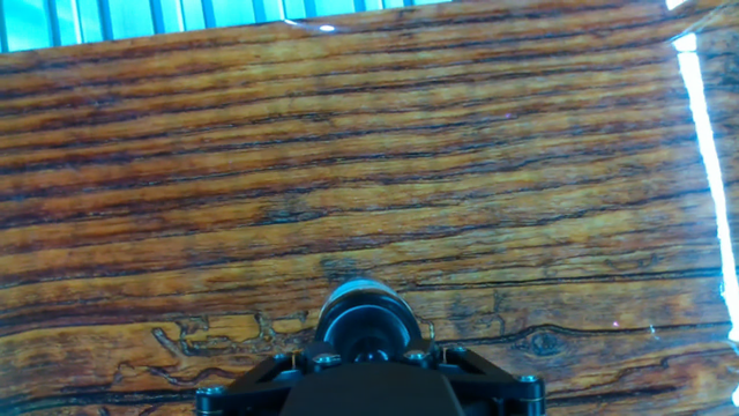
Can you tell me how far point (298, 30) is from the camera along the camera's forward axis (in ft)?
1.385

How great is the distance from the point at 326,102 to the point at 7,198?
0.847 ft

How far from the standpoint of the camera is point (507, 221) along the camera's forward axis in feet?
1.406

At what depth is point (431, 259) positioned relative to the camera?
1.390 ft

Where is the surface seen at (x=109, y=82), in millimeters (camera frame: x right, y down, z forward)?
(-208, -104, 412)

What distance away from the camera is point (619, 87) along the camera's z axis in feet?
1.437

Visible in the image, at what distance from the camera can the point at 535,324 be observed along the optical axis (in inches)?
16.82

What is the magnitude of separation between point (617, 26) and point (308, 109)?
0.878 ft

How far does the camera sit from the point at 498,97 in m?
0.431

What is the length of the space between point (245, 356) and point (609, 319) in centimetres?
29.7

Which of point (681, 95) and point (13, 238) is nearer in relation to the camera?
point (13, 238)

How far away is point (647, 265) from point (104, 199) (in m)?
0.441

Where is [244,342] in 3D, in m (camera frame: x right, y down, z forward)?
(-0.102, 0.100, 0.412)

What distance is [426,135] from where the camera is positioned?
42.6 centimetres

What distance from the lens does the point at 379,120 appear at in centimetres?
42.4

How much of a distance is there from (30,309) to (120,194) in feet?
0.364

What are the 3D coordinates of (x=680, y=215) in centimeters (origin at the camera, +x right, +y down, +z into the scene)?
(25.7, 0.0, 43.8)

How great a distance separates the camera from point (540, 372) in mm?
427

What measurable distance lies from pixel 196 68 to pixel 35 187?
0.155m
